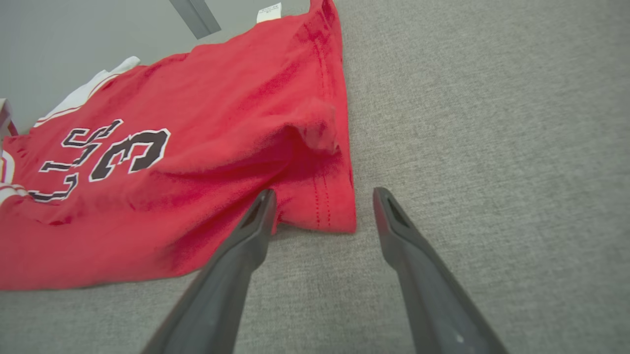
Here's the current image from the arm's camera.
- the small white label seen at x=269, y=12 observed depth: 263 mm
- more distant of the spot at x=423, y=230 / the spot at x=153, y=304: the spot at x=153, y=304
- viewer distance to the spot at x=289, y=233: 129 mm
- the spot at x=343, y=242 distance from viewpoint: 119 mm
- the spot at x=447, y=253 depth from viewpoint: 105 mm
- measured depth of the spot at x=370, y=329: 101 mm
